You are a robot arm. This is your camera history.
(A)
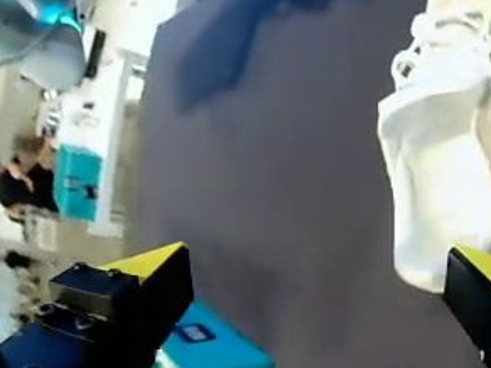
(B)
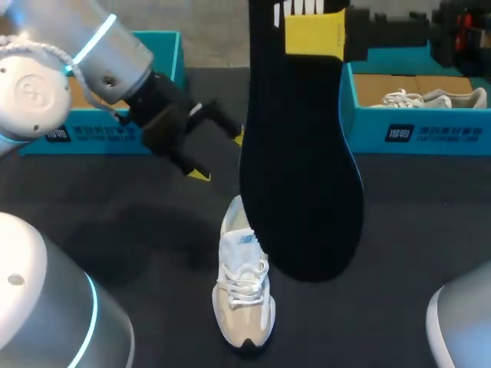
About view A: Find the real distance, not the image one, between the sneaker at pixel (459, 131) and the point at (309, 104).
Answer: About 28.1 centimetres
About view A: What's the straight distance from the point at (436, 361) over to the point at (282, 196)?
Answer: About 28.8 centimetres
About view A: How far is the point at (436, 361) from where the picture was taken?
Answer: About 29.6 centimetres
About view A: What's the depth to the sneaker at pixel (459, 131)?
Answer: About 18.9 centimetres
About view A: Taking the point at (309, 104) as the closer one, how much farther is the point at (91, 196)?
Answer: About 101.6 centimetres
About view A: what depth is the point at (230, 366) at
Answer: About 45.4 centimetres
